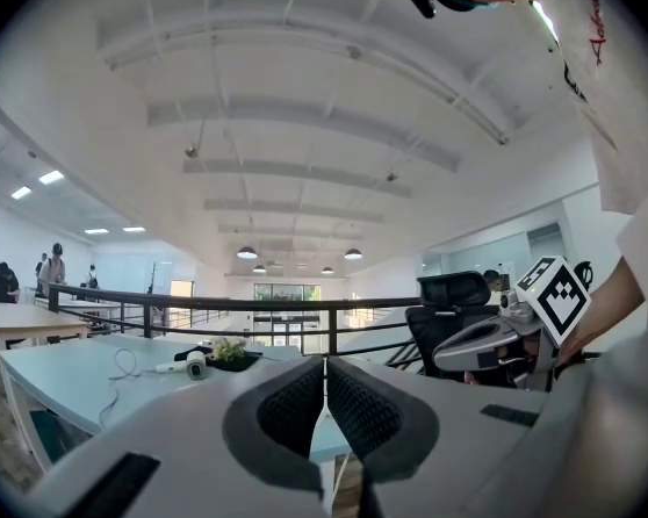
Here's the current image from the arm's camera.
The spot at (187, 167) sits 3.03 meters from the camera.
The depth of the spot at (469, 261) exceeds that of the spot at (472, 210) by 1.45 meters.
Of the pair the spot at (292, 136) and the spot at (268, 283), the one farther out is the spot at (268, 283).
